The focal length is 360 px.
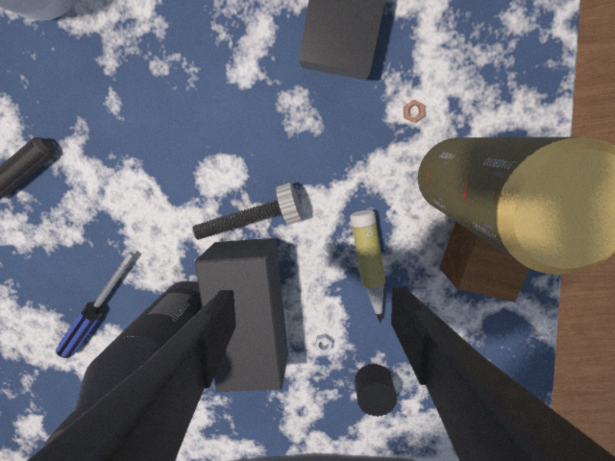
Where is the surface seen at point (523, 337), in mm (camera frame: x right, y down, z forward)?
(174, 87, 293)

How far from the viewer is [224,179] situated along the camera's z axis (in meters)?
0.272

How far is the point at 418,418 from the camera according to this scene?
0.316 m

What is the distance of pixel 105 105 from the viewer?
263 millimetres

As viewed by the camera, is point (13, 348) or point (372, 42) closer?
point (372, 42)

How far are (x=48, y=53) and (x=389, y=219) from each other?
0.894 ft

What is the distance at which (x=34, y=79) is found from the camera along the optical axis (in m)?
0.261

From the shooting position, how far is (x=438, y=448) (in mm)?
323

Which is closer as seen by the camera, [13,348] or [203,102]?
[203,102]

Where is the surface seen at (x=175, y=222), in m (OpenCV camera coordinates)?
(-0.103, -0.006, 0.283)

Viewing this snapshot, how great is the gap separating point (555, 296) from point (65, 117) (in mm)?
396

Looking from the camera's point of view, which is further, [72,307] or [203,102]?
[72,307]

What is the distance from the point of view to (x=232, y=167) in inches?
10.62

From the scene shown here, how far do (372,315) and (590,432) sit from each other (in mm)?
1156

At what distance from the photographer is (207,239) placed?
28.5 cm

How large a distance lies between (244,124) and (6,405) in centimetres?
34.2

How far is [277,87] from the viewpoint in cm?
25.4
